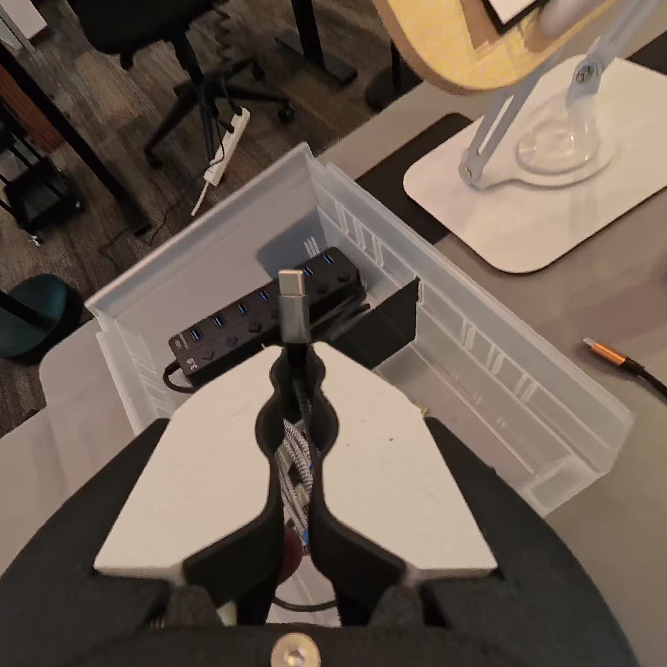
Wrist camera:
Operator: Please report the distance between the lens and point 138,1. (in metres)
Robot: 1.33 m
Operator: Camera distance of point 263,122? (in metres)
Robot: 1.82 m
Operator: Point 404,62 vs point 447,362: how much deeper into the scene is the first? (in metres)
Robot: 1.40 m
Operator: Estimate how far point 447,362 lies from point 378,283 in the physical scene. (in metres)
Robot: 0.09 m
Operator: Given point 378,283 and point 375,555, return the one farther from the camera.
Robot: point 378,283
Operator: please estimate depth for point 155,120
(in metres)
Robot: 2.03 m
